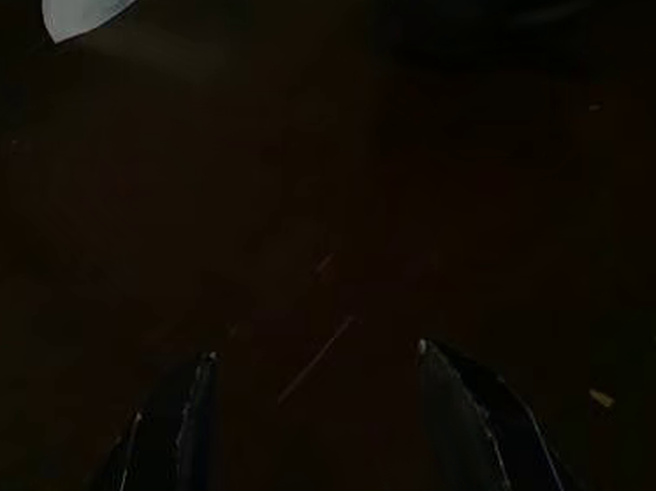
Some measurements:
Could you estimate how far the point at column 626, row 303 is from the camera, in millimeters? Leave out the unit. 195
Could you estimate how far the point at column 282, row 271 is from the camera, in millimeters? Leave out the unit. 227
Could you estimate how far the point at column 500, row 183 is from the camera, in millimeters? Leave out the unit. 235
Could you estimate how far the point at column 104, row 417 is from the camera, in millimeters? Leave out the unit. 197
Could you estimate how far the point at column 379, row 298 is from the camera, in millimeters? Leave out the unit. 212
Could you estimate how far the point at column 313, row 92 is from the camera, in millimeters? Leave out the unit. 293
